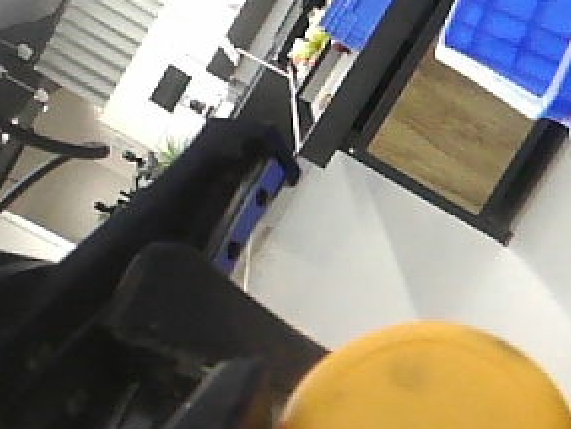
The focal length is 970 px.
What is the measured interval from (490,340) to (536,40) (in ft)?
2.914

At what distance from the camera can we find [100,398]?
19.1 centimetres

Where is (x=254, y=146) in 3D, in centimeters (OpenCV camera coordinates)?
(-0.6, -1.3, 19.2)

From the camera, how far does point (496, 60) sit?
37.66 inches

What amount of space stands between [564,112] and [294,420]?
1.723 ft

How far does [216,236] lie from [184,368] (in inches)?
1.08

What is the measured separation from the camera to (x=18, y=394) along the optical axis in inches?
7.09

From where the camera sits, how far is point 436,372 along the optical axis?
0.113 m

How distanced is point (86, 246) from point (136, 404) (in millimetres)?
32

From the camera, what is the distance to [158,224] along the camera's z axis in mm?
197

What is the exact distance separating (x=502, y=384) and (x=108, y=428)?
0.327 feet

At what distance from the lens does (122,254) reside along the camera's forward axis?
0.648 ft

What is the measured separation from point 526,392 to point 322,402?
0.023 metres

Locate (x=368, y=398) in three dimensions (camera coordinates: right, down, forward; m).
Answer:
(0.009, 0.021, 0.112)

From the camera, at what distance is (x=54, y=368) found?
0.612 feet

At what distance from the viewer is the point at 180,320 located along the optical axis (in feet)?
0.603

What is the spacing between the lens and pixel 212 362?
18.0 cm

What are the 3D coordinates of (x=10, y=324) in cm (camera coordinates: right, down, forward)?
(-4.9, 1.9, 18.7)
